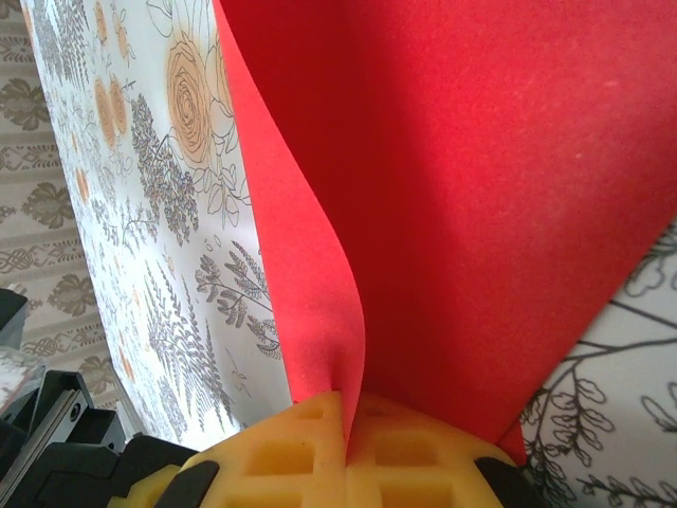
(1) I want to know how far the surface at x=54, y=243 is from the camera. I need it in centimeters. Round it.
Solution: 62 cm.
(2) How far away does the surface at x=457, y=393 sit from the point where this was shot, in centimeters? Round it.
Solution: 7 cm.
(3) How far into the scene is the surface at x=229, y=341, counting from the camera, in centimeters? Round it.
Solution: 16 cm.
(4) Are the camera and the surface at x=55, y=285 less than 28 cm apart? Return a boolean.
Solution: False
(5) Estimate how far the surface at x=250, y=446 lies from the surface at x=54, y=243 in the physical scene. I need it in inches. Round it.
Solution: 27 in.
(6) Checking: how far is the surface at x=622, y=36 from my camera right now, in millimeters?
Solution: 40 mm.
